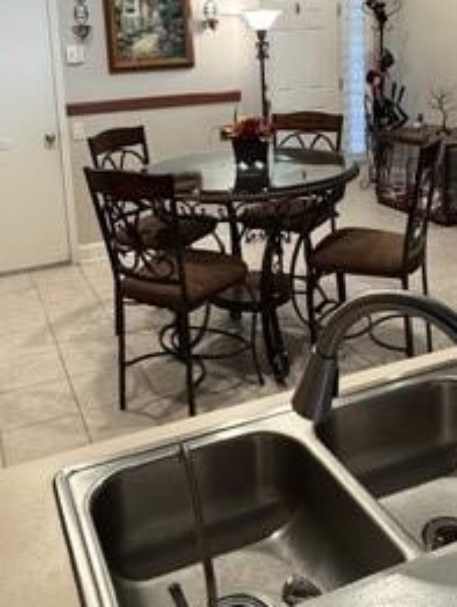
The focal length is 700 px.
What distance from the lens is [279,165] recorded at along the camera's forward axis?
11.7 feet

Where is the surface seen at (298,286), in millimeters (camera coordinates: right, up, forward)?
(419, 137, 4314)

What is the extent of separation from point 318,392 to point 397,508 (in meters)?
0.59

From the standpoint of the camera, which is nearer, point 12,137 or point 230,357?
point 230,357

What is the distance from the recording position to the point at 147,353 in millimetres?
3579

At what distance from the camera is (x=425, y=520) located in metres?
1.37

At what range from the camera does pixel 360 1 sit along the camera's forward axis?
607 cm

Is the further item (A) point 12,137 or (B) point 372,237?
(A) point 12,137

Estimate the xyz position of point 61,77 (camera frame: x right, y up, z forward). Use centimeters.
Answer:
(-115, 155, 459)

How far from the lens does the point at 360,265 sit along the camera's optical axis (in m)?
3.15

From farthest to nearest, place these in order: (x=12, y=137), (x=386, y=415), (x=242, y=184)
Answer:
(x=12, y=137) → (x=242, y=184) → (x=386, y=415)

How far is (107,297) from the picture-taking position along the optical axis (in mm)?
4380

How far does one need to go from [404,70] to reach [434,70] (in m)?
0.39

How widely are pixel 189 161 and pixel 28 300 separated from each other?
1411mm

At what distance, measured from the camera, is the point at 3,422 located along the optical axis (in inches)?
123

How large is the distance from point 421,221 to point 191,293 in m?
1.17

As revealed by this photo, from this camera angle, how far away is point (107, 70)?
4.70 meters

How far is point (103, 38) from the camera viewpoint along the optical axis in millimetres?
4608

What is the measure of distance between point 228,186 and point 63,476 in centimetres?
213

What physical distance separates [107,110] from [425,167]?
8.51 feet

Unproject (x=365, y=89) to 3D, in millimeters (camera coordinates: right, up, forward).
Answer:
(1294, 2033, 6356)

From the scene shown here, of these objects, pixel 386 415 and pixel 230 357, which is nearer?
pixel 386 415

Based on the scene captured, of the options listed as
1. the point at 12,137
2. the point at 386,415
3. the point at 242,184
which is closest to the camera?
the point at 386,415
